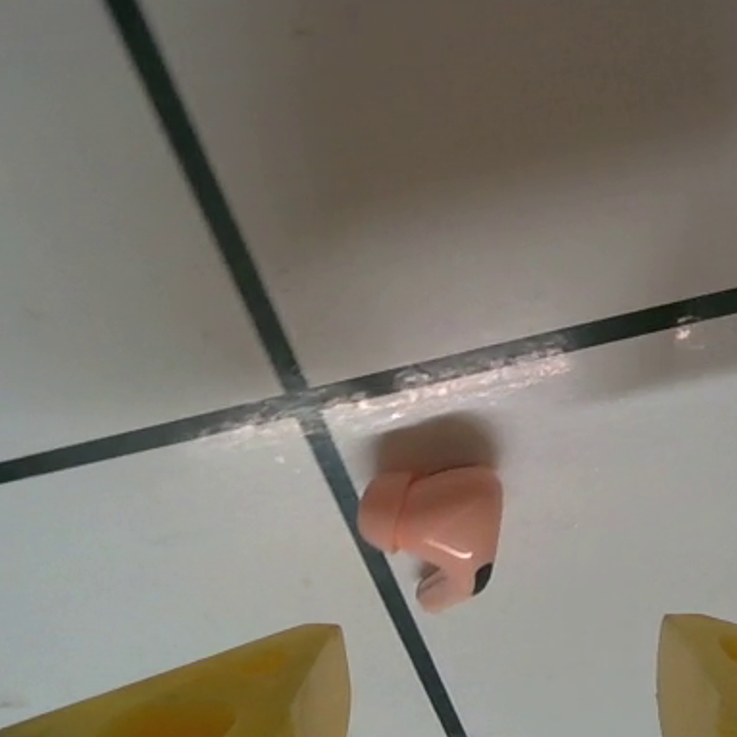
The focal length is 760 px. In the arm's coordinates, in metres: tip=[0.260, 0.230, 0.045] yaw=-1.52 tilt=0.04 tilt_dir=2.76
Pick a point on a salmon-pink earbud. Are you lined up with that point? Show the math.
Salmon-pink earbud: at (443, 516)
Spot straight below the gripper: (501, 538)
Offset right in the picture ≈ -0.009 m
Offset up in the picture ≈ 0.004 m
Picture right, in the arm's axes = (cos(yaw), sin(yaw)) = (cos(-1.52), sin(-1.52)) = (0.051, -0.999)
Picture up, in the arm's axes = (-sin(yaw), cos(yaw)) = (0.999, 0.051)
Move = offset right · picture right + offset up · picture up = -0.009 · (0.051, -0.999) + 0.004 · (0.999, 0.051) = (0.004, 0.009) m
New position = tip + move = (0.260, 0.230) + (0.004, 0.009) = (0.264, 0.239) m
Length of the move = √(0.004² + 0.009²) = 0.010 m
Lined up (within 0.02 m)? 0.010 < 0.02, so yes
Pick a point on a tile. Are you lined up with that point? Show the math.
Tile: at (487, 127)
Spot straight below the gripper: (501, 538)
Offset right in the picture ≈ -0.001 m
Offset up in the picture ≈ 0.057 m
Picture right, in the arm's axes = (cos(yaw), sin(yaw)) = (cos(-1.52), sin(-1.52)) = (0.051, -0.999)
Picture up, in the arm's axes = (-sin(yaw), cos(yaw)) = (0.999, 0.051)
Move = offset right · picture right + offset up · picture up = -0.001 · (0.051, -0.999) + 0.057 · (0.999, 0.051) = (0.057, 0.004) m
New position = tip + move = (0.260, 0.230) + (0.057, 0.004) = (0.317, 0.234) m
Length of the move = √(0.057² + 0.004²) = 0.057 m
Lined up (within 0.02 m)? 0.057 ≥ 0.02, so no
